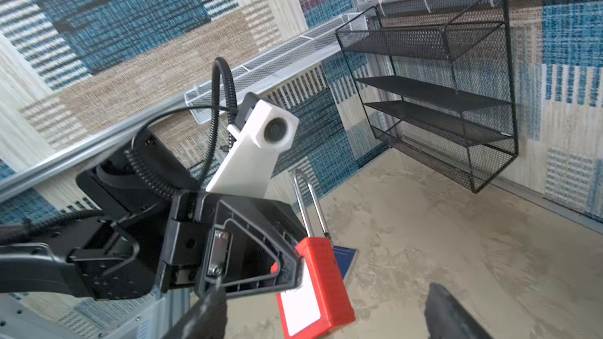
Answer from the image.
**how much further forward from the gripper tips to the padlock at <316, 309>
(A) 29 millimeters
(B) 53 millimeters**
(A)

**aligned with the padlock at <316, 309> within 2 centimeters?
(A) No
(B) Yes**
(A)

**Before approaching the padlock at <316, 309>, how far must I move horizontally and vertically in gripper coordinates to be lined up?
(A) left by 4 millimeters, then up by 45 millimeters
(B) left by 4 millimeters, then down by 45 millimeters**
(B)

